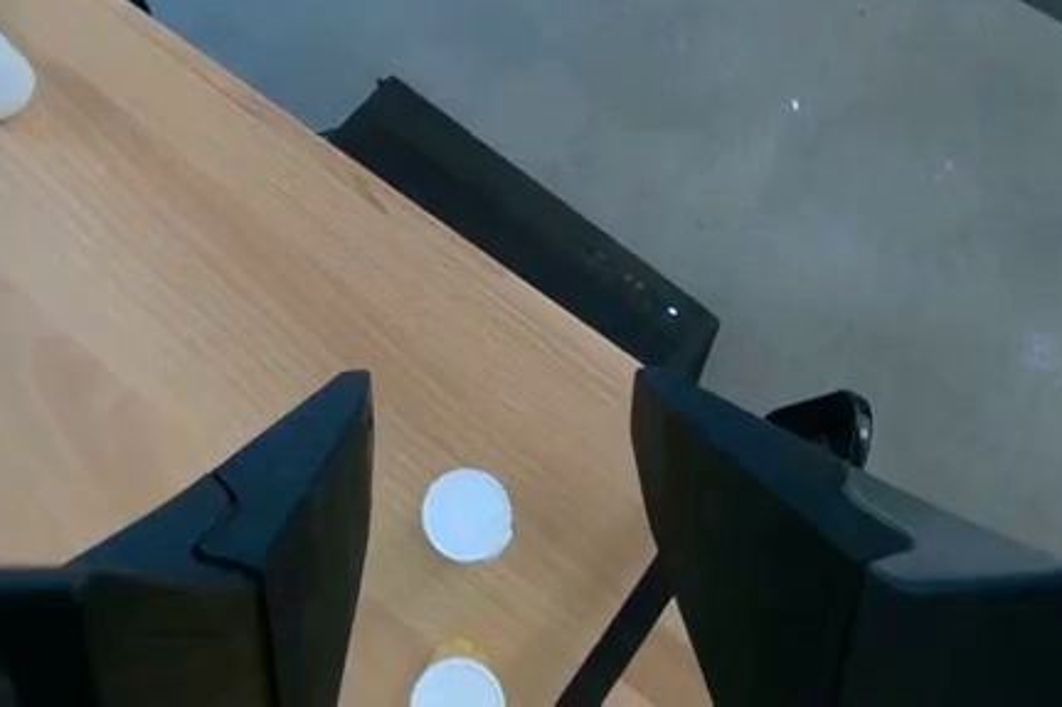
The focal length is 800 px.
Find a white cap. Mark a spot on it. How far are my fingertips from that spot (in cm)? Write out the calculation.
Where the fingertips would meet: pixel (516, 400), depth ≈ 10.9 cm
White cap: pixel (464, 501), depth ≈ 23.2 cm
Ahead = object depth − fingertip depth = 23.2 − 10.9 = 12.3 cm
Right of the fingertips ≈ -0.3 cm
Down from the fingertips ≈ 5.1 cm
Straight-line distance = √(ahead² + right² + down²) = √(12.3² + (-0.3)² + 5.1²) = 13.3 cm
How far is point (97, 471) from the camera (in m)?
0.30
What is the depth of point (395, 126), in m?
0.89
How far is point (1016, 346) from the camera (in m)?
1.28
